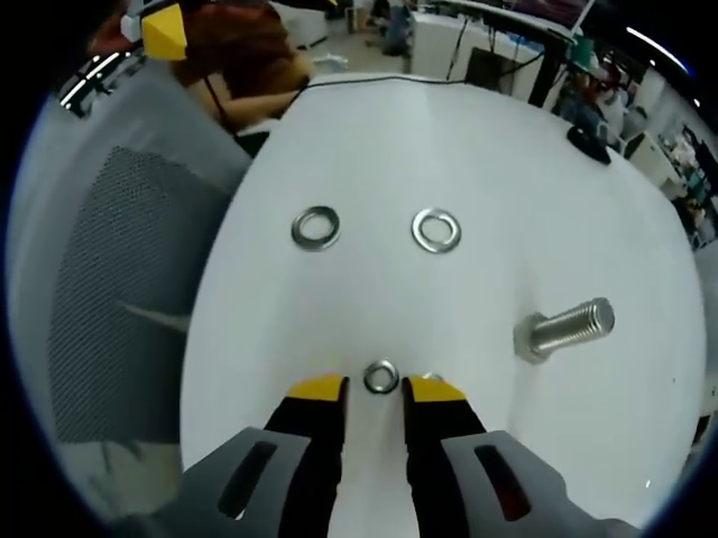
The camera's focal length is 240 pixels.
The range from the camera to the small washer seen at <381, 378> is 0.123m.
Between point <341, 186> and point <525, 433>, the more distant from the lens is point <341, 186>.
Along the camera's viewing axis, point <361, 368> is 0.126m out.
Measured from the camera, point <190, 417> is 0.109m away.
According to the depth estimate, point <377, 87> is 0.257m from the camera.
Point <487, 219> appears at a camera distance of 0.164m.
